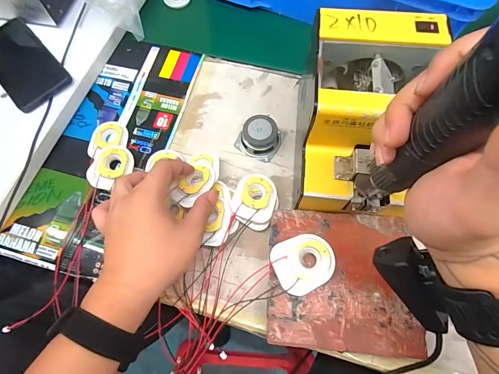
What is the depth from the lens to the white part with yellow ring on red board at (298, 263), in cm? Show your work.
Opposite edges: (276, 277), (332, 249)
Real size across the view ~ 6.1 cm
Apparent size = sqrt((332 - 276)**2 + (277 - 249)**2) = 63 px
Focal length ~ 310 px
Distance from the camera = focal length * real size / apparent size = 310 * 6.1 / 63 = 30.0 cm
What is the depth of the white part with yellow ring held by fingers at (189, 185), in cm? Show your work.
Opposite edges: (209, 167), (177, 203)
Real size across the view ~ 5.8 cm
Apparent size = sqrt((209 - 177)**2 + (203 - 167)**2) = 48 px
Distance from the camera = focal length * real size / apparent size = 310 * 5.8 / 48 = 37.5 cm
